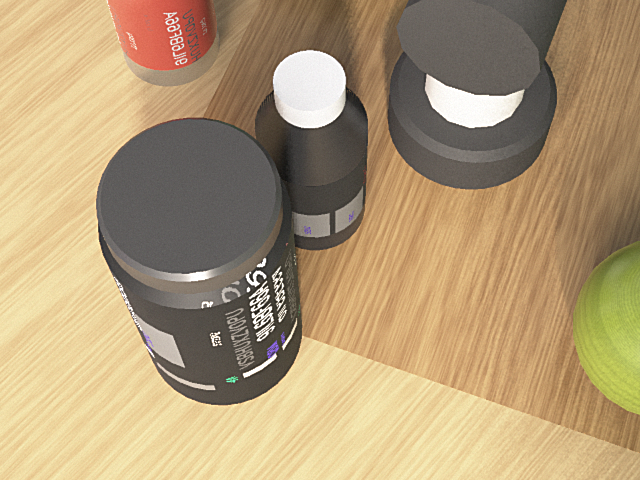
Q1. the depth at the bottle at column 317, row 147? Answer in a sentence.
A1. Along the camera's viewing axis, the bottle at column 317, row 147 is 461 millimeters out.

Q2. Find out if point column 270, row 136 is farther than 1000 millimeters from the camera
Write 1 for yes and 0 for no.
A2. 0

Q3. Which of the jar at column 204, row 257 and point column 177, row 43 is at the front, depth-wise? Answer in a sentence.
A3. Comparing how far the jar at column 204, row 257 and point column 177, row 43 are from the camera, the nearer is the jar at column 204, row 257.

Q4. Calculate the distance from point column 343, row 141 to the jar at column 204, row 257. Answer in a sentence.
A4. Measured in 3D, the distance from point column 343, row 141 to the jar at column 204, row 257 is 110 millimeters.

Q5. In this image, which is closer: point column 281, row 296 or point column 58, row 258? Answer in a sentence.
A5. Weighing point column 281, row 296 against point column 58, row 258 for camera distance, the nearer is point column 281, row 296.

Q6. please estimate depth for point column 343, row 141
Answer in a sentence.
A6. The estimated depth of point column 343, row 141 from the camera is 464 millimeters.

